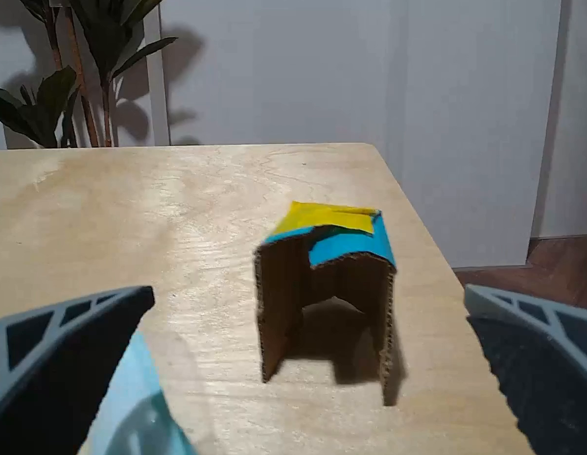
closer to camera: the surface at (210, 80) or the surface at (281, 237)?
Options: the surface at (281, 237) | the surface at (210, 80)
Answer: the surface at (281, 237)
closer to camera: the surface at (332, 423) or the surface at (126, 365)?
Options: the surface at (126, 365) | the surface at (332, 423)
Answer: the surface at (126, 365)
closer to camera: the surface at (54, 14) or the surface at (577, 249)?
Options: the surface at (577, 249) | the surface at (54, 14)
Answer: the surface at (54, 14)
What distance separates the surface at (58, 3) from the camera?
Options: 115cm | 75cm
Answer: 115cm
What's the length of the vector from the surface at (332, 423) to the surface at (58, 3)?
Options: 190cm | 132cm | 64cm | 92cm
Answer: 132cm
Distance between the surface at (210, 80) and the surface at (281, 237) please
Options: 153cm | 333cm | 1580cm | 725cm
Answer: 153cm
